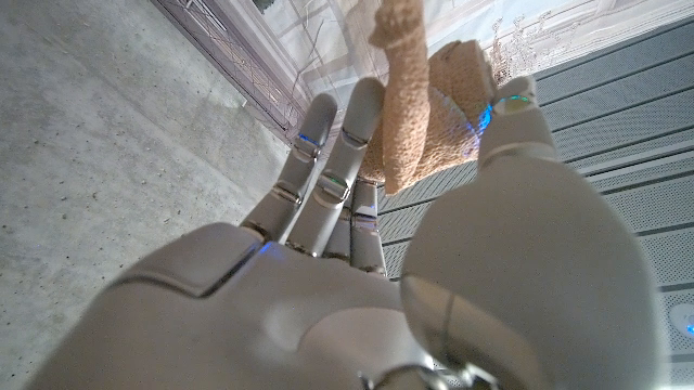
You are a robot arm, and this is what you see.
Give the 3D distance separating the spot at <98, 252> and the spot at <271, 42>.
60.0cm

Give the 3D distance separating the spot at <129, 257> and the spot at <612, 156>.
188.9cm

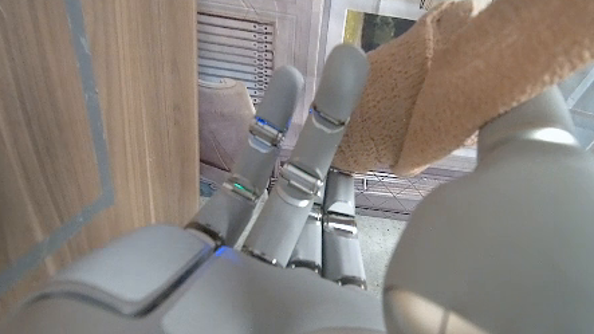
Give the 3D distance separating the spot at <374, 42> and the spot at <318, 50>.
10.0cm

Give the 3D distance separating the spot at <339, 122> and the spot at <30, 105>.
28.4cm

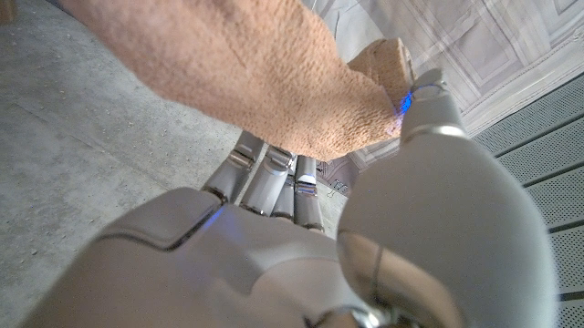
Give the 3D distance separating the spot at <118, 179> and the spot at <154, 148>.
10.2cm

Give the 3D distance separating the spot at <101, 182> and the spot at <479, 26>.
70.1cm

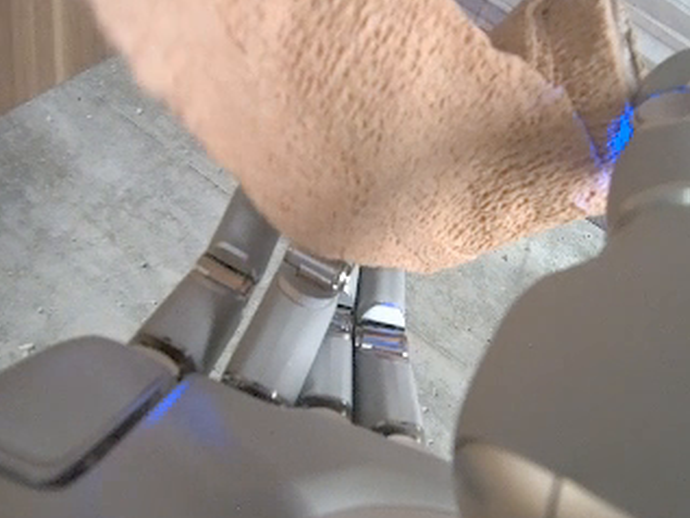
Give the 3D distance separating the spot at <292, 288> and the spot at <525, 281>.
60.3cm

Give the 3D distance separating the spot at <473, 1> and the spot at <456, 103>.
46.5cm

